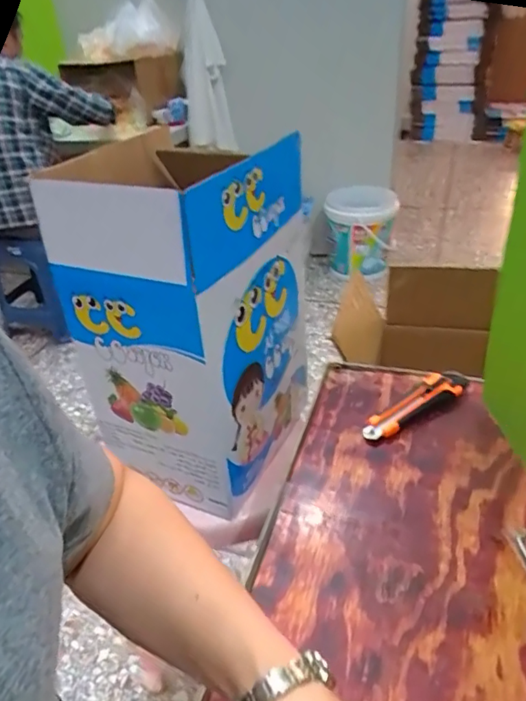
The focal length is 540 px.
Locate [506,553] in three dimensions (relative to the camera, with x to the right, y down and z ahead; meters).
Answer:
(0.219, 0.182, 0.485)

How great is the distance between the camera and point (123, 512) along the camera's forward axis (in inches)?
13.74

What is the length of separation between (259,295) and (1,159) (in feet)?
5.03

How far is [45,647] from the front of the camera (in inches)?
7.99

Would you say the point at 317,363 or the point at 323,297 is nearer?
the point at 317,363

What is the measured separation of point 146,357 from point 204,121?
198.8 centimetres

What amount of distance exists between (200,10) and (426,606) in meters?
2.53

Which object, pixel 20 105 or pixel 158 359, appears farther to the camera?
pixel 20 105

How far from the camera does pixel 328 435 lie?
63.7cm

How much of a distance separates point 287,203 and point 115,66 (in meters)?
2.05

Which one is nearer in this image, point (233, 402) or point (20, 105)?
point (233, 402)

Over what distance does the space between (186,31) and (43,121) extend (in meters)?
0.85

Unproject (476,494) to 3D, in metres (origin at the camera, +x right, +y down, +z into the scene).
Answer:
(0.214, 0.144, 0.540)

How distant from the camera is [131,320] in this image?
2.138 feet

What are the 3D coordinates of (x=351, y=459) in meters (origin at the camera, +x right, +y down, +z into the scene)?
(0.099, 0.121, 0.600)

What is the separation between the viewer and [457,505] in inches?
20.89

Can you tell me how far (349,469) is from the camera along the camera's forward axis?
588 mm

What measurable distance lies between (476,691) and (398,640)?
6.3 cm

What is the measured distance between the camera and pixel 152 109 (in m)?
2.36

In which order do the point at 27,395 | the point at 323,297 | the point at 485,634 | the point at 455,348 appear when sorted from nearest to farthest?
the point at 27,395 → the point at 485,634 → the point at 455,348 → the point at 323,297

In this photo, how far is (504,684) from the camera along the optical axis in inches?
15.50

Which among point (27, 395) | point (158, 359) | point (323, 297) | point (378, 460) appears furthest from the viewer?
point (323, 297)

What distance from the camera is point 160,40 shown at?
8.229 feet
